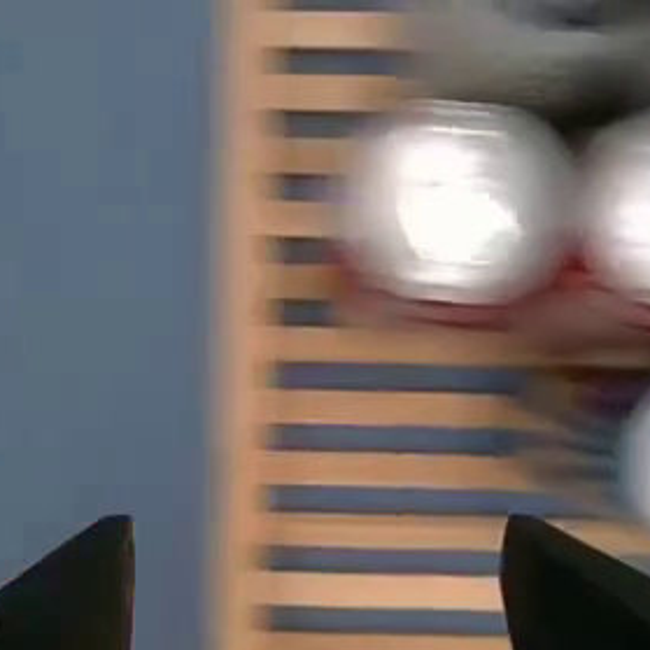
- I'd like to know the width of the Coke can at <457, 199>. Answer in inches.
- About 2.4 inches, judging by the image.
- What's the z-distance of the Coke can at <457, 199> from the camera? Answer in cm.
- 20.4 centimetres or so.
